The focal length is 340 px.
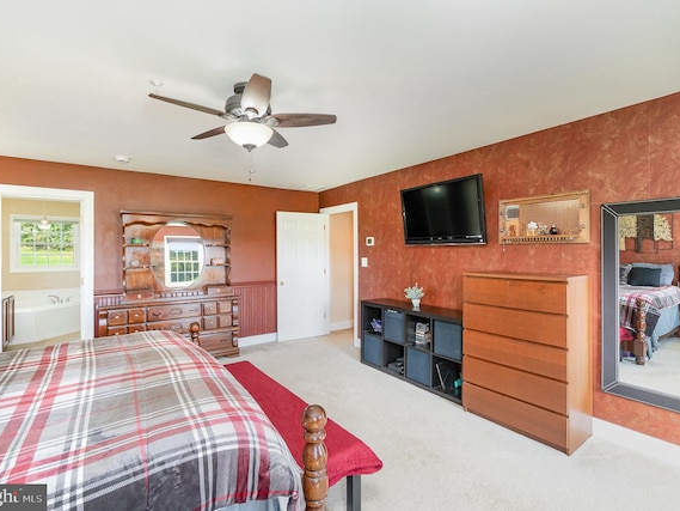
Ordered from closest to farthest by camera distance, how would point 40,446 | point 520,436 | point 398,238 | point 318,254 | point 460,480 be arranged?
point 40,446
point 460,480
point 520,436
point 398,238
point 318,254

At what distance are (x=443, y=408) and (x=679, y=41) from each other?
296cm

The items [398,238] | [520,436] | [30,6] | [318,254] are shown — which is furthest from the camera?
[318,254]

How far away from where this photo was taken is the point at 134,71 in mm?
2043

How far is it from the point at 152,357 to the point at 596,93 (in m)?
3.35

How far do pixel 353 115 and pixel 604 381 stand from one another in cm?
283

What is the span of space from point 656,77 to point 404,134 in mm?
1711

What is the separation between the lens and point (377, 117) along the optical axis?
273 centimetres

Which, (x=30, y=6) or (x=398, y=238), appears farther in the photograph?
(x=398, y=238)

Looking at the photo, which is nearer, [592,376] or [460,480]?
[460,480]

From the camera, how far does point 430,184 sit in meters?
3.67

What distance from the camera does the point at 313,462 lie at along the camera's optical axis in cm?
136

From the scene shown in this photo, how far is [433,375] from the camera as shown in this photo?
11.4 feet

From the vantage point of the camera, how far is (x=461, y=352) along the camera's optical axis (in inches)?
124

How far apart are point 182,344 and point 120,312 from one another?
2.21 m

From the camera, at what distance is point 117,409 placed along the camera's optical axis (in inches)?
55.8

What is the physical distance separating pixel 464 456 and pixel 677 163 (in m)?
2.46

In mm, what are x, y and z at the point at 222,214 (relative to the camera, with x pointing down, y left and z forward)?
(-601, 1724, 5076)

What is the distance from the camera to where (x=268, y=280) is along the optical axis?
5494 millimetres

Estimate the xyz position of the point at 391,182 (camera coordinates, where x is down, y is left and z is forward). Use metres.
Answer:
(-0.97, -0.69, 4.53)

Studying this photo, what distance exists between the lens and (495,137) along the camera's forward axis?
313 cm

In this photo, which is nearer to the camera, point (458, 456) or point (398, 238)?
point (458, 456)

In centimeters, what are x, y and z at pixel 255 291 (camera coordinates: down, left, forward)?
(56, 132, 536)
